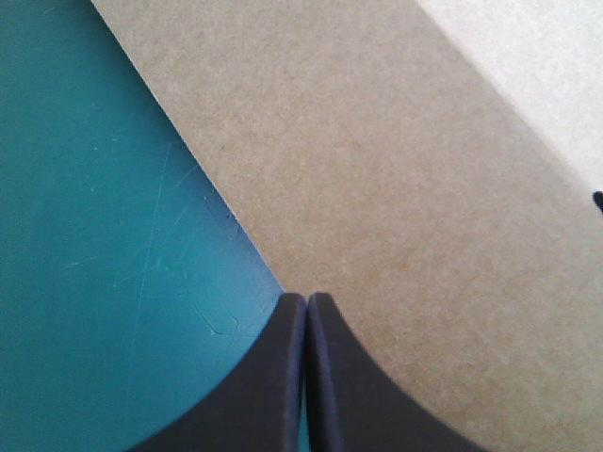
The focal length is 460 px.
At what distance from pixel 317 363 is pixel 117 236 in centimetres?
14.9

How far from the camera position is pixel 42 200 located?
0.218 meters

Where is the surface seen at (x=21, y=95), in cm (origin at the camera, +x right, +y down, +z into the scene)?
(-13.9, -5.4, 23.3)

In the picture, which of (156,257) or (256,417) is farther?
(156,257)

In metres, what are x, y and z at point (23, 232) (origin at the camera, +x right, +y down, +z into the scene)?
(-0.127, 0.013, 0.216)

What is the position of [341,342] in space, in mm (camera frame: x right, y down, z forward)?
(8, 27, 93)

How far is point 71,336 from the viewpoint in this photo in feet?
0.661

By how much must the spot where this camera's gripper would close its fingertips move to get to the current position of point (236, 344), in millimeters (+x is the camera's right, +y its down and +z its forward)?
(-28, 26, 70)

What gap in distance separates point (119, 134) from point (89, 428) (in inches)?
5.07

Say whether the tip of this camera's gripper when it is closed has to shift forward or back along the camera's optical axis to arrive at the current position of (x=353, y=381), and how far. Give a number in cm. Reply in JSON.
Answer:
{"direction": "back", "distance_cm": 4.4}

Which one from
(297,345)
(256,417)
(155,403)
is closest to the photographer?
(256,417)

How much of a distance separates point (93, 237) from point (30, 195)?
3.9cm

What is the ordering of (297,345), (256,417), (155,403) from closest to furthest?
(256,417)
(297,345)
(155,403)

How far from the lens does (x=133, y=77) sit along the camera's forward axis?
0.752 ft

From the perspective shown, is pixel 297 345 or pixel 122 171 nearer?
pixel 297 345

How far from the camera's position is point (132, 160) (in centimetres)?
21.8

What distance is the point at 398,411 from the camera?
70 millimetres

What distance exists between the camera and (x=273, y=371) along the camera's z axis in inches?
3.20

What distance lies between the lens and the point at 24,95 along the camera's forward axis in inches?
9.18

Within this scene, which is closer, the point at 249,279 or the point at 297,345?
the point at 297,345

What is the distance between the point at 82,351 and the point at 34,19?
171mm

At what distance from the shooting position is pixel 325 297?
0.115 m

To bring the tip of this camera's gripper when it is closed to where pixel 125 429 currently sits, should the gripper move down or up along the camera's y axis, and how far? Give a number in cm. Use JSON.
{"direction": "down", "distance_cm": 5.9}

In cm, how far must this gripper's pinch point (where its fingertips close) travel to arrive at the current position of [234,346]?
8.0

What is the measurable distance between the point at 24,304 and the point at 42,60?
4.75 inches

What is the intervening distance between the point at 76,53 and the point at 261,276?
148 mm

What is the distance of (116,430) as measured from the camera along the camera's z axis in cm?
19.0
